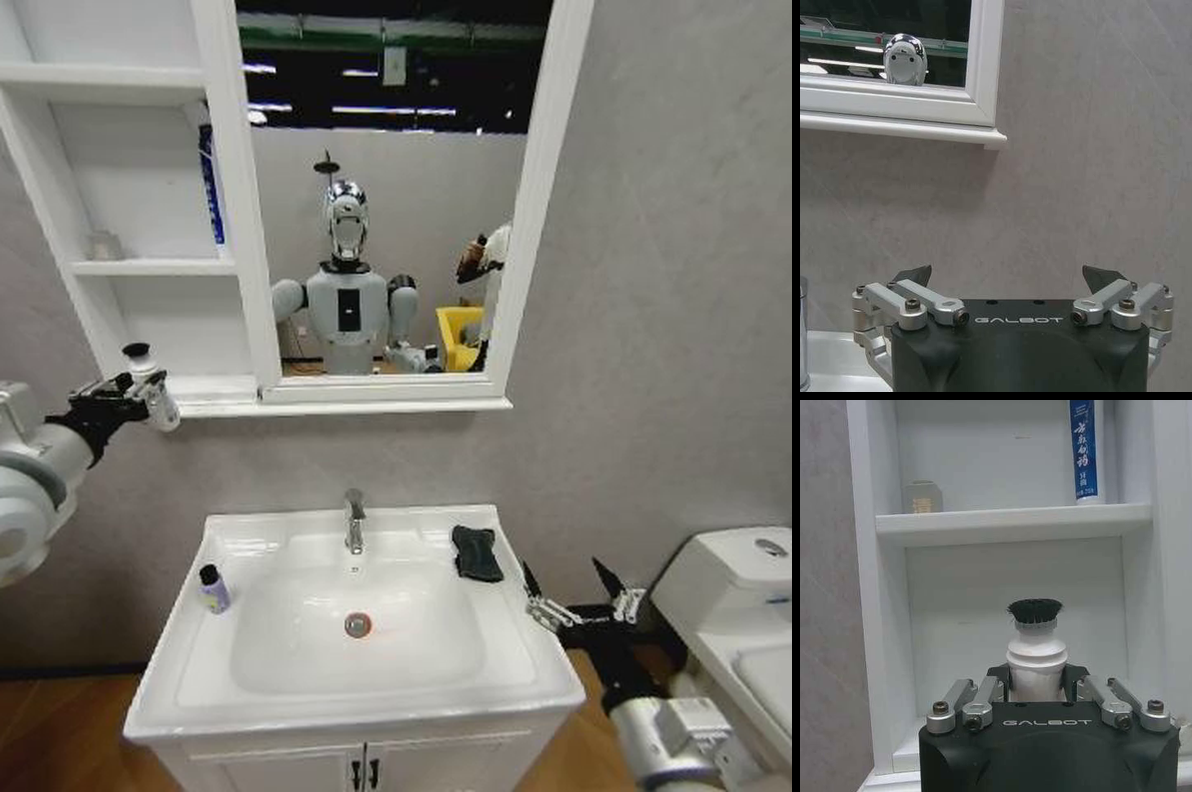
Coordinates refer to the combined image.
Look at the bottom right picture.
[request] Which of these two is further from the camera: the cabinet at pixel (x=1003, y=522), the spot at pixel (x=945, y=458)?
[reply] the spot at pixel (x=945, y=458)
[request] From the viewpoint of this shot, is the spot at pixel (x=884, y=500) under 20 cm away?
[reply] no
[request] I want to know how far the blue-labelled tube at pixel (x=1083, y=449) is from the camera.
[reply] about 34.6 cm
[request] Is it the small pale jar at pixel (x=921, y=497) or the spot at pixel (x=983, y=544) that's farther from the camera?
[reply] the spot at pixel (x=983, y=544)
[request] I need the actual distance from the cabinet at pixel (x=1003, y=522) to the small pale jar at pixel (x=921, y=497), not the on-screen one.
[reply] about 9.2 cm
